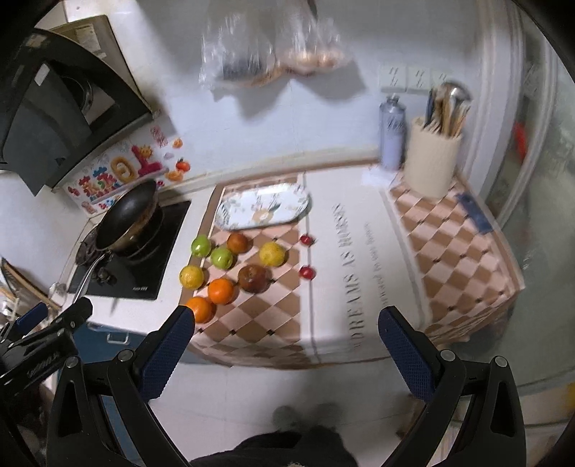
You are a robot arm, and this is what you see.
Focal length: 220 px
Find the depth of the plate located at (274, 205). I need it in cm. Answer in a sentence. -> It's roughly 63.8 cm from the lens.
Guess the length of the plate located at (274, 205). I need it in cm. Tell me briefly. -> Somewhere around 28.2 cm.
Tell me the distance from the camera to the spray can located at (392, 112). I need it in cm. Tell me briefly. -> Depth: 48.4 cm.
